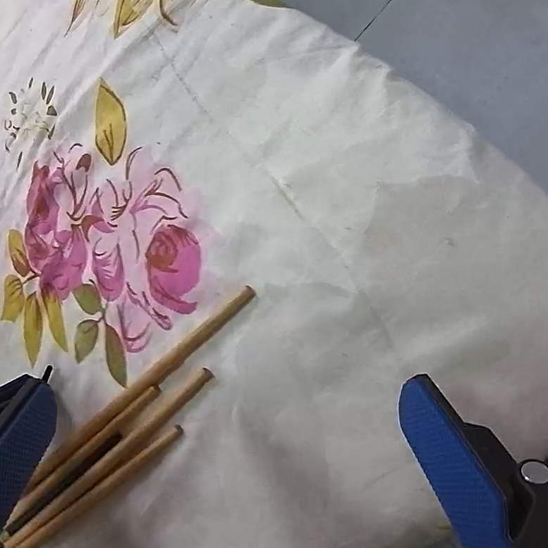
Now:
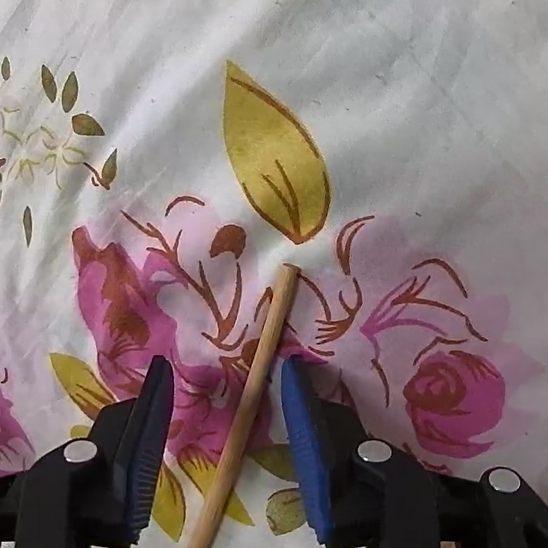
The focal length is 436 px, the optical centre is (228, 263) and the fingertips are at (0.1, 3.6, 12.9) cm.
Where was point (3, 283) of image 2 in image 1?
[1, 191]
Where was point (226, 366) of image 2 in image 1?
[73, 230]
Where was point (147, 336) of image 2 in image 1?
[47, 215]
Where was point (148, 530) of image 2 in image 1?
[22, 357]
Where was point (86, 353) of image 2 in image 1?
[22, 227]
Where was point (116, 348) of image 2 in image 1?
[33, 222]
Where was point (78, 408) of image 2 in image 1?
[12, 262]
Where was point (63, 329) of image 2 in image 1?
[18, 214]
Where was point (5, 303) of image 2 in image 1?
out of view
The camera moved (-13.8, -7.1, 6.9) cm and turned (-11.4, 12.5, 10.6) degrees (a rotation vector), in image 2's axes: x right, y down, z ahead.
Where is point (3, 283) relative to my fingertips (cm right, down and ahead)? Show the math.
Match in image 1: (1, 191)
Lens distortion: too large to triangulate
Depth by eye ≈ 15.0 cm
Right of the camera ≈ -8.6 cm
Down from the camera ≈ 0.8 cm
From the fingertips = (right, down, depth) - fingertips = (-8.6, 0.8, 15.0) - (0.1, 3.6, 12.9) = (-8.7, -2.8, 2.1) cm
If I closed now, would that point be between the fingertips? no
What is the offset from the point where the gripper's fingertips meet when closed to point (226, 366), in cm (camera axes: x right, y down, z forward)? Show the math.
Match in image 1: (73, 230)
Lens distortion: small
With the camera's turn undone = (73, 230) rotated by (11.4, -12.5, -10.6) degrees = (-65, 175)
Shift in x = -65 - 226 = -291 px
Pixels from centre = -65 - 228 = -293 px
Depth = (focal length × move right - pixels from centre × move ahead) / shift = (436 × (-13.8) - (-293) × 6.9) / (-291) = (-6016.8 - (-2021.7)) / (-291) = -3995.1 / (-291) = 13.7 cm
Right of the camera = (x - centre x) × depth / focal length = (226 - 228) × 13.7 / 436 = -0.1 cm
Down from the camera = (y - centre y) × depth / focal length = (366 - 263) × 13.7 / 436 = 3.2 cm
From the fingertips = (right, down, depth) - fingertips = (-0.1, 3.2, 13.7) - (0.1, 3.6, 12.9) = (-0.2, -0.4, 0.8) cm
If I closed now, would that point be between the fingertips? maybe
